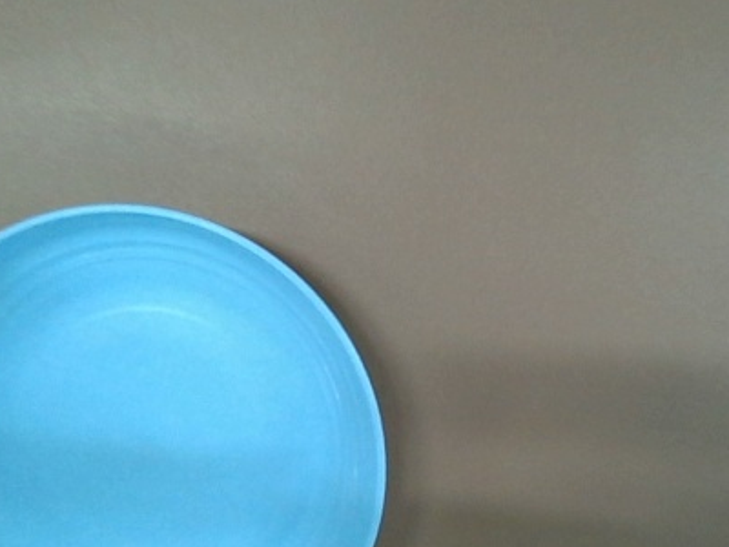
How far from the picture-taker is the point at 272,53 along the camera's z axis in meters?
0.28

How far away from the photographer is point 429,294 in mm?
283

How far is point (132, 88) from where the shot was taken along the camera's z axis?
285mm

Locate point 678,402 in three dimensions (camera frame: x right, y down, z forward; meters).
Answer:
(0.128, 0.052, 0.279)

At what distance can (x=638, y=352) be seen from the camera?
0.28 metres

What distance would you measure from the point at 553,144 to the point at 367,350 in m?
0.11

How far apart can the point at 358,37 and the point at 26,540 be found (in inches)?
9.71

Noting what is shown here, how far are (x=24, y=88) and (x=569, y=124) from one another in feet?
0.70

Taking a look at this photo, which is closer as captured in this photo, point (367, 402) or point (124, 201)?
point (367, 402)

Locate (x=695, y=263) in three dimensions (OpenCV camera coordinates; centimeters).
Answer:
(13.1, -0.4, 27.6)

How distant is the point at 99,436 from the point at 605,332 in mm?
210

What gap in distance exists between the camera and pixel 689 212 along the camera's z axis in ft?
0.90

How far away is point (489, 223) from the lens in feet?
0.92

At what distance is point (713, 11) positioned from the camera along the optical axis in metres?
0.27

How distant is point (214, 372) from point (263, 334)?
1.03 inches

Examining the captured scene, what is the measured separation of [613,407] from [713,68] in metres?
0.14

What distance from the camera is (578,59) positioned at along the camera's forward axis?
0.899 feet

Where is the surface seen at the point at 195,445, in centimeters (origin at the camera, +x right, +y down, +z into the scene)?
(-6.9, 7.0, 28.6)

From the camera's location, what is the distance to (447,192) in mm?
280
